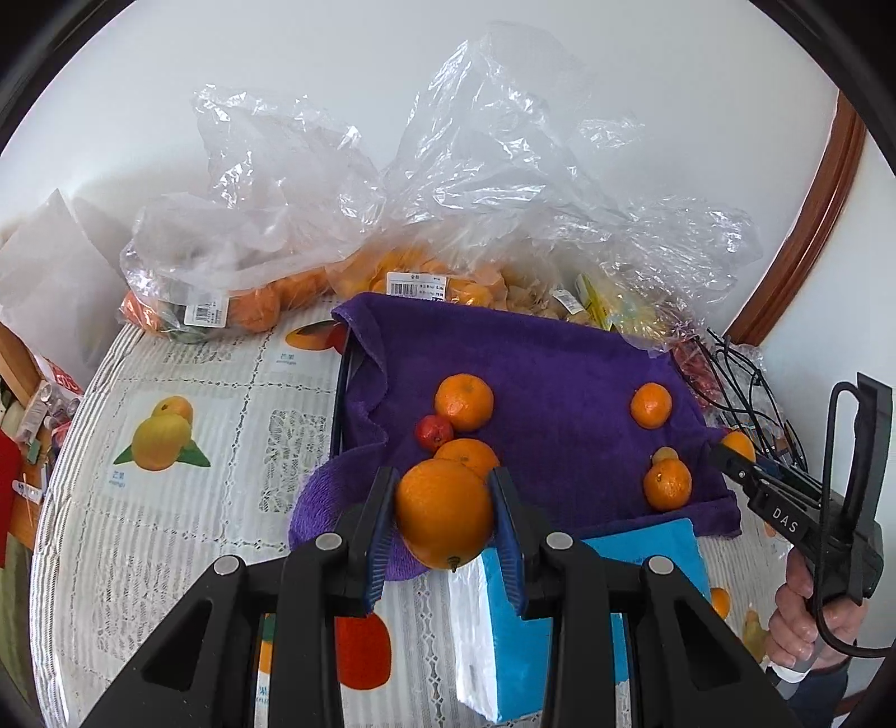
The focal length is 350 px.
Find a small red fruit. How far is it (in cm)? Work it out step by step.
Location: (434, 430)
Endpoints: (418, 442), (448, 420)
Span in the image = sqrt((448 - 418)^2 + (442 - 420)^2) = 37 px
Actual span ≈ 2.4 cm
Depth = focal length * actual span / span in the image = 350 * 2.4 / 37 = 22.7 cm
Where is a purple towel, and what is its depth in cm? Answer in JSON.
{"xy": [567, 438], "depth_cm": 26.7}
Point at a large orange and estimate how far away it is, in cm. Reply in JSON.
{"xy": [667, 481], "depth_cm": 21.7}
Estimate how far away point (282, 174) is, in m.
0.15
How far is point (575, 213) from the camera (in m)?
0.15
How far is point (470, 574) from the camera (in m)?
0.15
